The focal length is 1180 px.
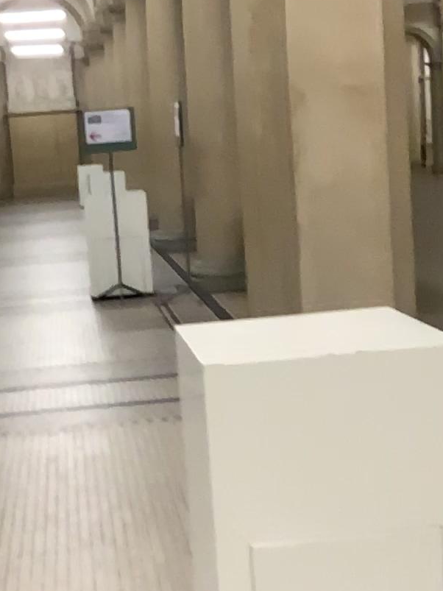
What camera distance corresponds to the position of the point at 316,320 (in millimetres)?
2914

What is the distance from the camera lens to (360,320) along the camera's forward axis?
2.89m

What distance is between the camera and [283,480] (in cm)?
267

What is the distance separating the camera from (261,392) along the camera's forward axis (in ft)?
8.70
